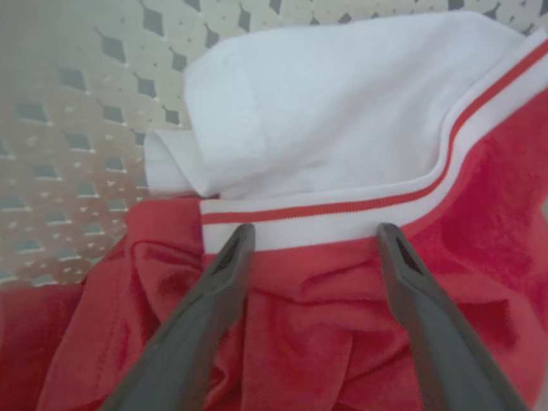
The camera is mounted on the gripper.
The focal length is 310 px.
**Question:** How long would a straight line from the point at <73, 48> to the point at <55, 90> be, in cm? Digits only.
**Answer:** 1.2

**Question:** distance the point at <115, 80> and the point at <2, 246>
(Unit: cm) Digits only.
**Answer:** 6.1

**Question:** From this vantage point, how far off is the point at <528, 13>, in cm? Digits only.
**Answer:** 8.7

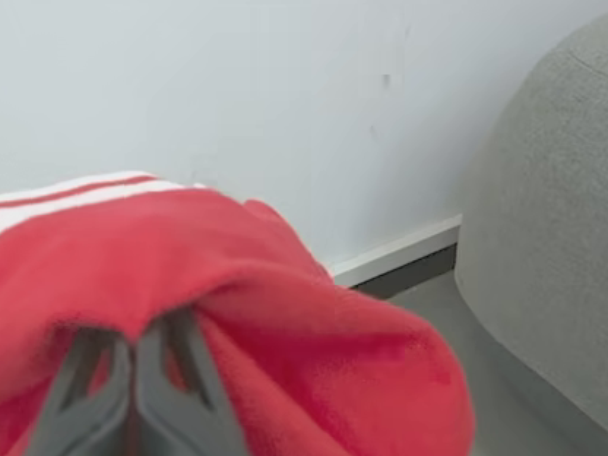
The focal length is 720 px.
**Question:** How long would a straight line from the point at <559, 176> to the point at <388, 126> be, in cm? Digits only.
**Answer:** 17.8

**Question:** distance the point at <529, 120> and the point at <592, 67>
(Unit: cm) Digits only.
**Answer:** 4.8

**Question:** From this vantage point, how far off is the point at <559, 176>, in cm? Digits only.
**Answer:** 50.3

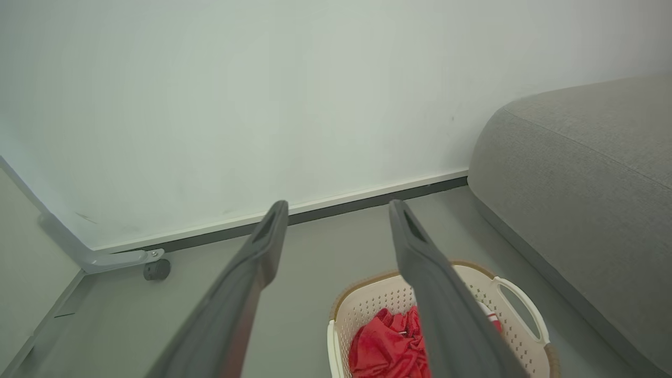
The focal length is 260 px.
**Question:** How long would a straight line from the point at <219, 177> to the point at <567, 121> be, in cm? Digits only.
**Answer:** 76.4

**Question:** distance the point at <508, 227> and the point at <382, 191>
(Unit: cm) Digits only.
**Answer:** 34.0

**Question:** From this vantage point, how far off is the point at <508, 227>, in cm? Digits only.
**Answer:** 56.6

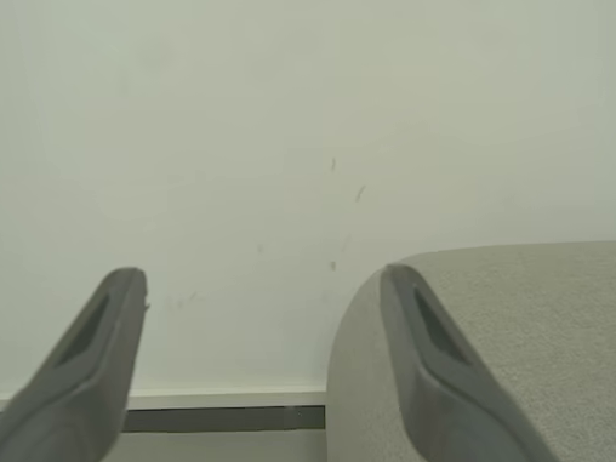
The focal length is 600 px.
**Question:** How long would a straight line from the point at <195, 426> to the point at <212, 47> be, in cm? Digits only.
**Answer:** 50.2

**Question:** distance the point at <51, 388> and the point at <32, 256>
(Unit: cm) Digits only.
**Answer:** 70.1

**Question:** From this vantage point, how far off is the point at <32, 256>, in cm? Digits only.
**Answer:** 70.9

